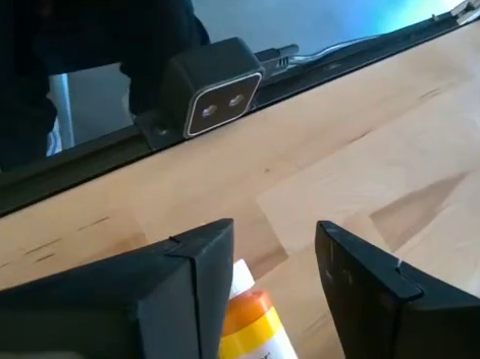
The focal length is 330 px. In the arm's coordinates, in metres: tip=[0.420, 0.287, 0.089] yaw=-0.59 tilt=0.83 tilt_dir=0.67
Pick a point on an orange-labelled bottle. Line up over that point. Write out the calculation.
Orange-labelled bottle: pixel (252, 323)
Going straight down, the gripper lands at: (216, 269)
Error right in the image: about 0.010 m
Error up in the image: about -0.028 m
Image right, in the arm's axes = (cos(yaw), sin(yaw)) = (cos(-0.59), sin(-0.59)) = (0.831, -0.556)
Image up, in the arm's axes = (-sin(yaw), cos(yaw)) = (0.556, 0.831)
Move = error right * image right + error up * image up = 0.010 * (0.831, -0.556) + (-0.028) * (0.556, 0.831) = (-0.007, -0.029) m
Goal = tip + move = (0.420, 0.287) + (-0.007, -0.029) = (0.413, 0.258) m
Length of the move = sqrt((-0.007)^2 + (-0.029)^2) = 0.030 m
Lined up already (within 0.02 m)? 0.030 >= 0.02, so no
